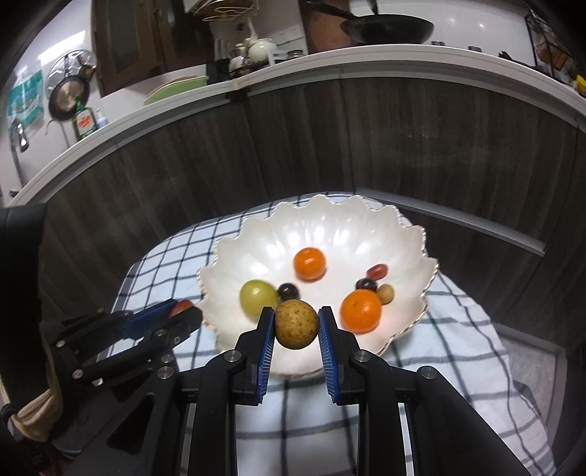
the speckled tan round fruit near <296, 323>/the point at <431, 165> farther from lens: The point at <431, 165>.
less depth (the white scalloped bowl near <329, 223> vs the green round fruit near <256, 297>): The green round fruit.
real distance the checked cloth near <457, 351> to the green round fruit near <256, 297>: 236 mm.
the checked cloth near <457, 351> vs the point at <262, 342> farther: The checked cloth near <457, 351>.
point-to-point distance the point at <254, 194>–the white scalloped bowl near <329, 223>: 553 mm.
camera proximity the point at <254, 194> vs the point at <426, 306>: The point at <426, 306>.
